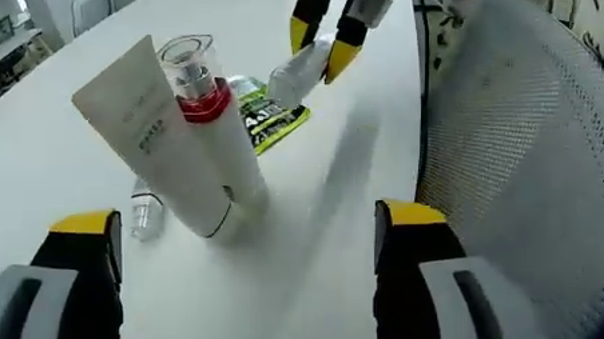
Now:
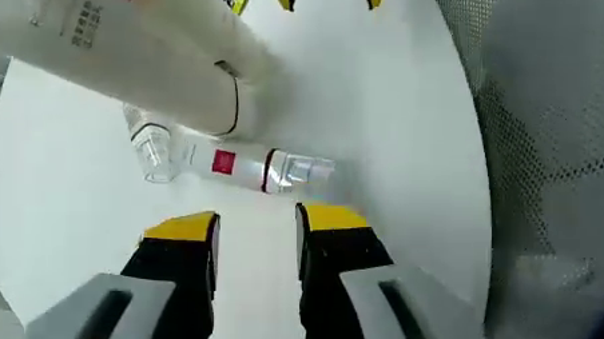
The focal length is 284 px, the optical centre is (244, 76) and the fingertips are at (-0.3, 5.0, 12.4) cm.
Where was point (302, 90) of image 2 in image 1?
[274, 235]
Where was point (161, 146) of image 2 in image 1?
[151, 213]
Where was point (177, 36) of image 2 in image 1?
[205, 159]
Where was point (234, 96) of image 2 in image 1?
[224, 214]
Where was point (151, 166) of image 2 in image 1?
[137, 224]
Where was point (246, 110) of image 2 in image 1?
[227, 227]
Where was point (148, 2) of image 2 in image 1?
[200, 130]
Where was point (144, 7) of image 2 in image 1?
[195, 133]
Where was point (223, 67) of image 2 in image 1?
[226, 190]
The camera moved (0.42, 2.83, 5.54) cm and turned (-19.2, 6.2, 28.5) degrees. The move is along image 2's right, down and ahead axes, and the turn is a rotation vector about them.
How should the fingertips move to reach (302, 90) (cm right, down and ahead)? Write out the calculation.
Match in image 1: (274, 235)
Lens distortion: too large to triangulate
Estimated depth ~ 19.8 cm
Right of the camera = (x - centre x) * depth / focal length = (302 - 244) * 19.8 / 284 = 4.0 cm
Down from the camera = (y - centre y) * depth / focal length = (90 - 76) * 19.8 / 284 = 1.0 cm
From the fingertips = (right, down, depth) - fingertips = (4.0, 1.0, 19.8) - (-0.3, 5.0, 12.4) = (4.3, -4.0, 7.4) cm
Between the fingers? no
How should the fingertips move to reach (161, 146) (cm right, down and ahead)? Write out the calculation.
Match in image 1: (151, 213)
Lens distortion: too large to triangulate
Estimated depth ~ 21.7 cm
Right of the camera ~ -6.7 cm
Down from the camera ~ 5.6 cm
From the fingertips = (right, down, depth) - fingertips = (-6.7, 5.6, 21.7) - (-0.3, 5.0, 12.4) = (-6.4, 0.6, 9.3) cm
Between the fingers? no
